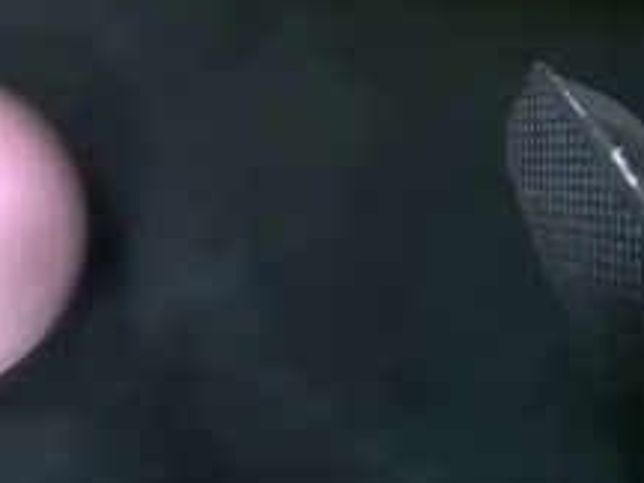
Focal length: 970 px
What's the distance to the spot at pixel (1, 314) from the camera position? approx. 18.2 cm
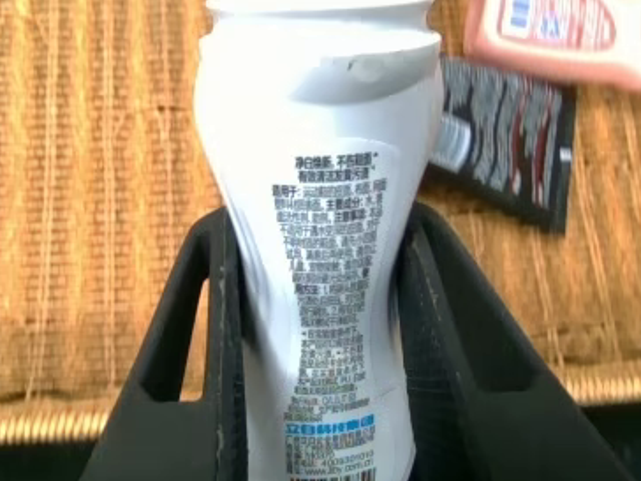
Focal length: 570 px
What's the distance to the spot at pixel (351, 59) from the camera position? approx. 8.9 cm
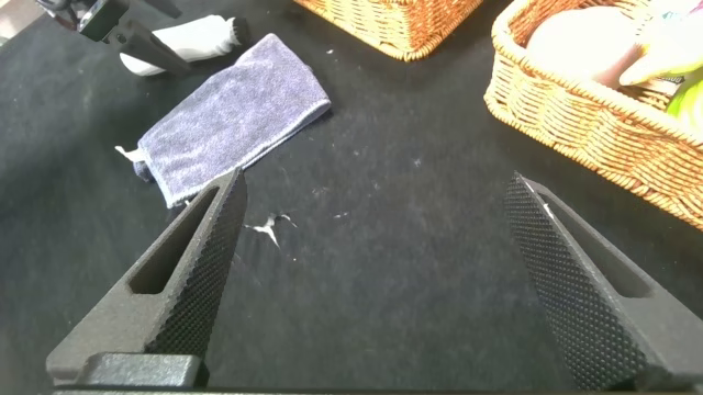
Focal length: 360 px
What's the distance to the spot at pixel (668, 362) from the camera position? approx. 6.1 cm
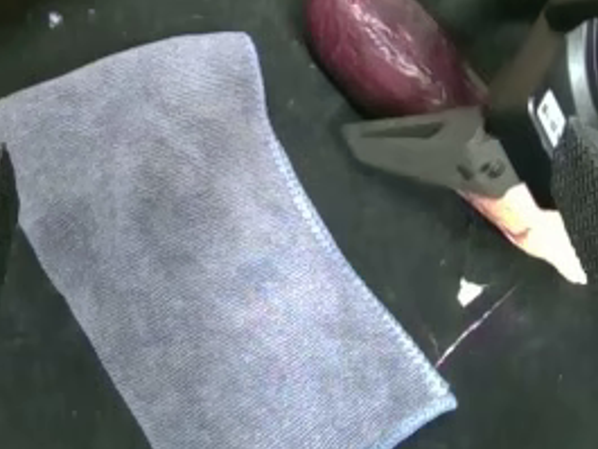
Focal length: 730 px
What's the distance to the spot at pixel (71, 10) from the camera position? approx. 28.5 cm
